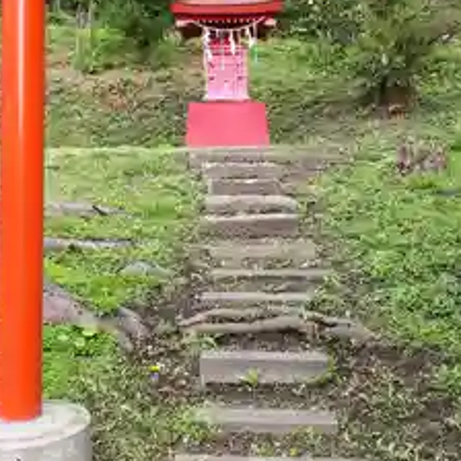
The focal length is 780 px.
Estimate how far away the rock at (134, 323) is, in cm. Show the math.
Edge pixels: (120, 308), (143, 338)
Actual size ~ 22.9 cm
Size in the image = sqrt((143 - 120)**2 + (338 - 308)**2) = 38 px
Distance from the camera = focal length * actual size / size in the image = 780 * 22.9 / 38 = 470.1 cm
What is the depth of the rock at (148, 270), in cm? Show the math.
Edge pixels: (124, 268), (169, 274)
Actual size ~ 32.8 cm
Size in the image = sqrt((169 - 124)**2 + (274 - 268)**2) = 45 px
Distance from the camera = focal length * actual size / size in the image = 780 * 32.8 / 45 = 568.5 cm
